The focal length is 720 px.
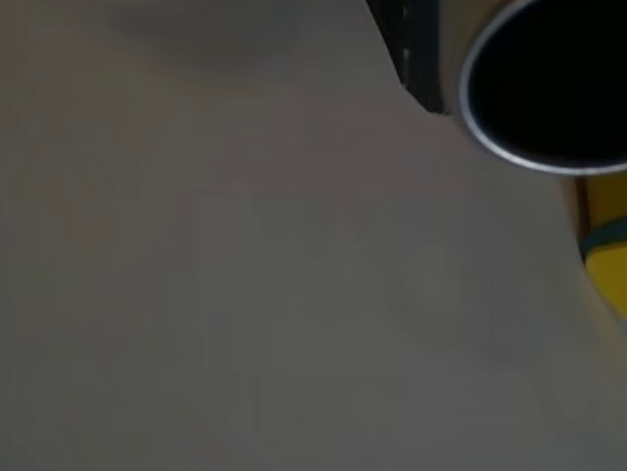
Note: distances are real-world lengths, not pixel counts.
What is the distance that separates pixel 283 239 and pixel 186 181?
0.064 metres

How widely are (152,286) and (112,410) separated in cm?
4.7

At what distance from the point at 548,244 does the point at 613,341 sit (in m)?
0.221

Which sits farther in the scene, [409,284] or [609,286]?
[609,286]

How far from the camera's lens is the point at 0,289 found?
0.750 ft

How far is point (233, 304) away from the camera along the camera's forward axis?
31.0cm

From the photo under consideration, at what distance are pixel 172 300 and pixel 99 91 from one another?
0.084 m

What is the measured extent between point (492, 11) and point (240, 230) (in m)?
0.246

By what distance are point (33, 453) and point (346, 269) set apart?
196 mm

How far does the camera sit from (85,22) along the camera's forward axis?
28.1 cm

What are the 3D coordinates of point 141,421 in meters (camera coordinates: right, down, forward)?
(-0.058, 0.063, 0.258)

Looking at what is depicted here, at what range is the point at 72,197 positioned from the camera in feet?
0.846

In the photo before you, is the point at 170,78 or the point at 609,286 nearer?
the point at 170,78

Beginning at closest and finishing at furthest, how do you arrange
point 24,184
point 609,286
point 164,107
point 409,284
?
point 24,184 < point 164,107 < point 409,284 < point 609,286

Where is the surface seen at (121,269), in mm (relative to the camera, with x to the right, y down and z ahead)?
(-68, 12, 267)

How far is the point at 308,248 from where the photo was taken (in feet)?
1.194

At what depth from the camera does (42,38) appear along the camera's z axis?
26.3 cm

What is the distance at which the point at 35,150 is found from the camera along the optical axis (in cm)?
25.0

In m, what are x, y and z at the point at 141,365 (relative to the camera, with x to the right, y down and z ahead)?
(-0.059, 0.045, 0.264)

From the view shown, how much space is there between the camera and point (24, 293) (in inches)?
9.24

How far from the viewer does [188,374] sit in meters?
0.280

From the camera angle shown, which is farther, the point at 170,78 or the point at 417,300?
the point at 417,300

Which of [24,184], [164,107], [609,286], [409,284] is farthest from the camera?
[609,286]
